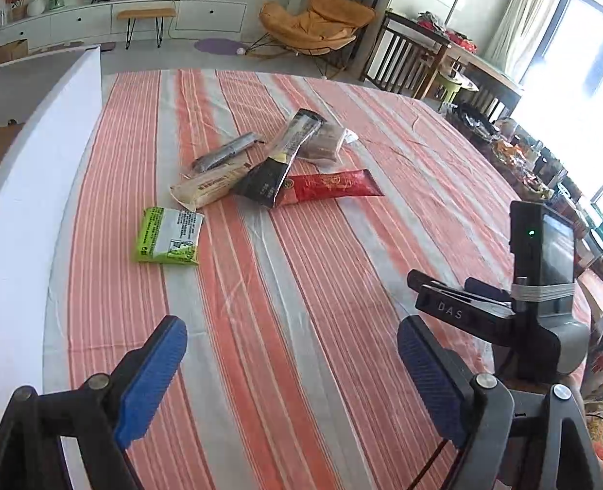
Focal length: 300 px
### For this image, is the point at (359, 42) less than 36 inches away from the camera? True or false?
false

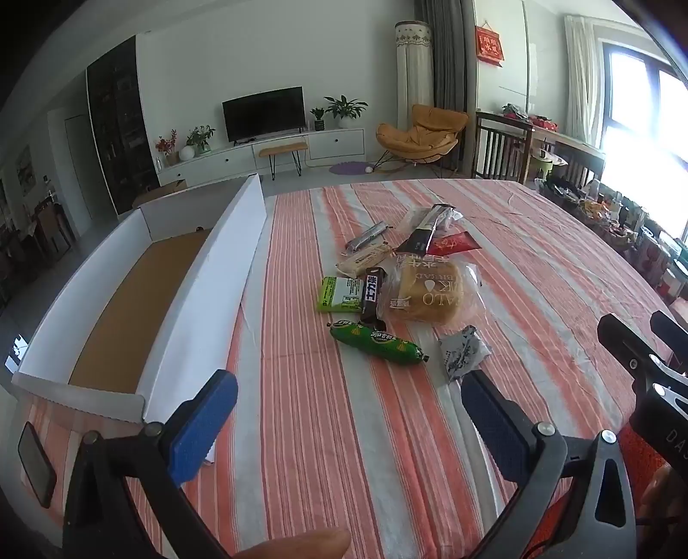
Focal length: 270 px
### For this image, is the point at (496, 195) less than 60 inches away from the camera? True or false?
true

